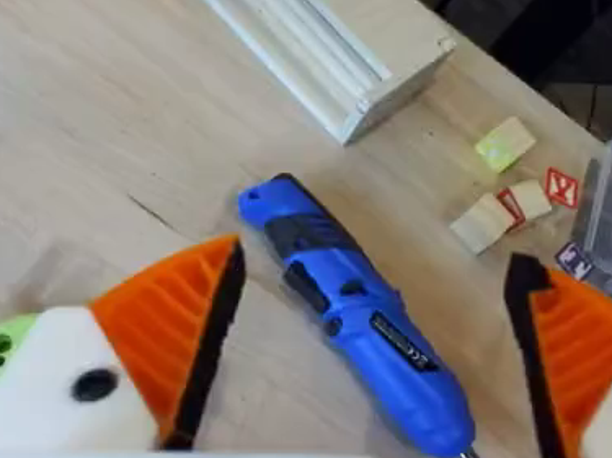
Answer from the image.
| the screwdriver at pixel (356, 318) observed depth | 34.8 cm. |
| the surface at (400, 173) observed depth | 45.0 cm. |
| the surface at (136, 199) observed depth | 38.0 cm. |
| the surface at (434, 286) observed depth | 41.9 cm. |
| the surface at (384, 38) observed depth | 42.7 cm. |
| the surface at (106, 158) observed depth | 38.5 cm. |
